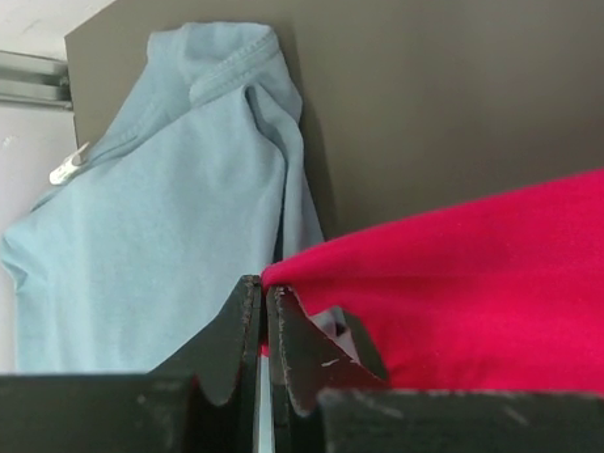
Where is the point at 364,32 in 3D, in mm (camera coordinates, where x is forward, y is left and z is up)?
(192, -23, 73)

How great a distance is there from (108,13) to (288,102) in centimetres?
15.5

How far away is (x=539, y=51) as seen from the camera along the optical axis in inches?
6.28

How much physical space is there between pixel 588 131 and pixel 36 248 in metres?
0.287

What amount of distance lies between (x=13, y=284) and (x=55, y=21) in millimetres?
177

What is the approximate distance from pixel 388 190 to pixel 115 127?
15.8 cm

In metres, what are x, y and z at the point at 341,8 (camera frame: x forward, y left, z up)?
(0.197, -0.015, 0.084)

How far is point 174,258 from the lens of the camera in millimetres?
206

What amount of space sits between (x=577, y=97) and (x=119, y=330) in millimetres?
193

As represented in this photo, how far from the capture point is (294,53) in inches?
8.35

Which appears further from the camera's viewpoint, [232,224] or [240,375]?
[232,224]

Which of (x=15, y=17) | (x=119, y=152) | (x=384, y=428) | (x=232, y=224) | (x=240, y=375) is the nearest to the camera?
(x=384, y=428)

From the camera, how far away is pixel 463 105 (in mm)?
174

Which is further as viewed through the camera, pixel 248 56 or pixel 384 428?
pixel 248 56

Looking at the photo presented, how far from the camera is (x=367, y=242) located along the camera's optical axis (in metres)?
0.148

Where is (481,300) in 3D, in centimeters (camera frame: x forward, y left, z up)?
(15.8, -5.3, -2.2)

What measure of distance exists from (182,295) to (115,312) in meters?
0.045

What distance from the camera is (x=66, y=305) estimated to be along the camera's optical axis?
0.268m

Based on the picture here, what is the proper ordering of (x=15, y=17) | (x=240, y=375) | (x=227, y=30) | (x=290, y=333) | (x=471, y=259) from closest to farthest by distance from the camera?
(x=240, y=375)
(x=290, y=333)
(x=471, y=259)
(x=227, y=30)
(x=15, y=17)

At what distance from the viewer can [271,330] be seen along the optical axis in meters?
0.101

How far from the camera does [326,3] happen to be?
0.201 meters

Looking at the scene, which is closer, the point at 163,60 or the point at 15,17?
the point at 163,60

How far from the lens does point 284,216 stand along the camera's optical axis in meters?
0.187
